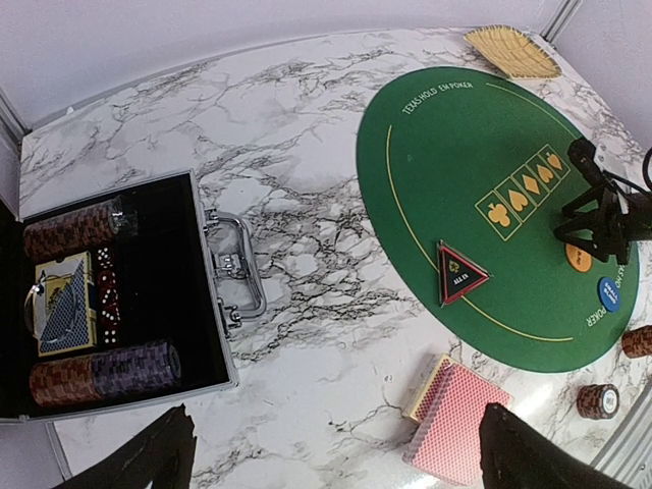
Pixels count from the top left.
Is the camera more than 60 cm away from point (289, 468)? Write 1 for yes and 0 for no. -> 0
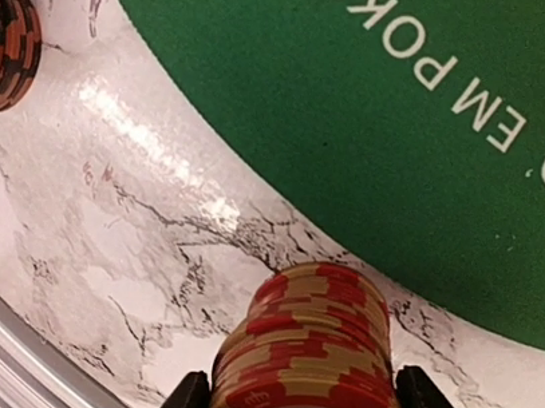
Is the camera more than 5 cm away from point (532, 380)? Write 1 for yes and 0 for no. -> 1
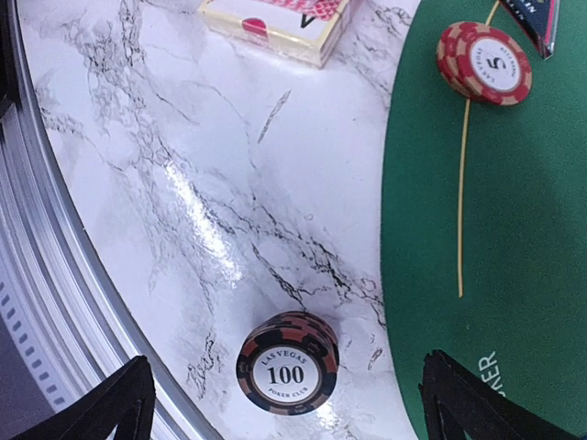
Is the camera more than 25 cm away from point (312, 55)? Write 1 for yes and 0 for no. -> 0
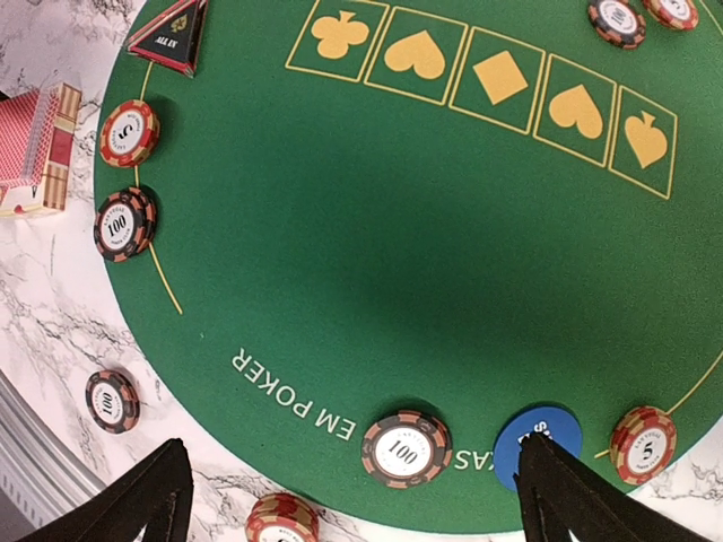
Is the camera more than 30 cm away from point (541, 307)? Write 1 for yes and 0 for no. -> 0
